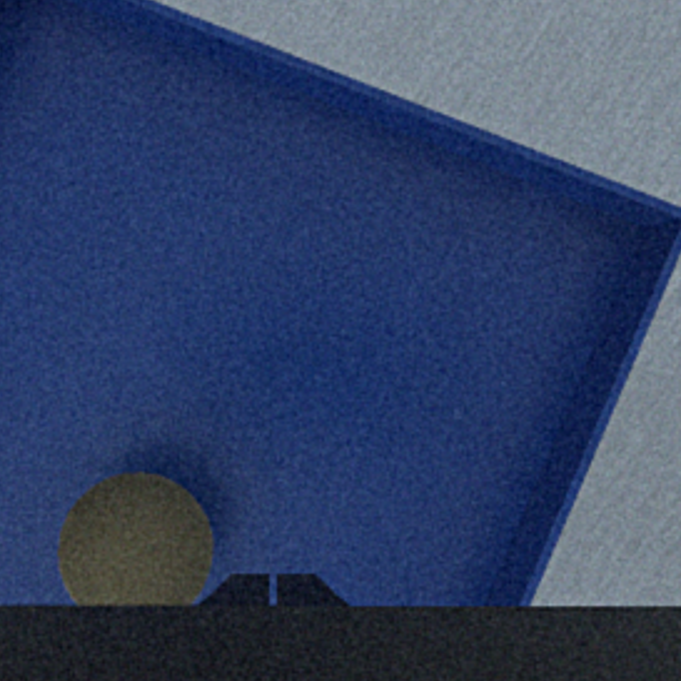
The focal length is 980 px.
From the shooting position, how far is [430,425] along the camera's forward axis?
11.47 inches

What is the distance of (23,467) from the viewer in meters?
0.289

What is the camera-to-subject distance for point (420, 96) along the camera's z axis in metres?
0.289

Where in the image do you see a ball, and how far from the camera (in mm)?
(135,545), 249 mm

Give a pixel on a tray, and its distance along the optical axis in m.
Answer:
[203, 320], 0.288 m

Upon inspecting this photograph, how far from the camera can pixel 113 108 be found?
28.4cm
